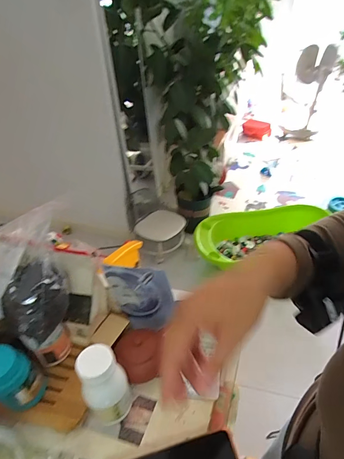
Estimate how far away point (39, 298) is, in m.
0.36
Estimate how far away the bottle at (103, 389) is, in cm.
39.5
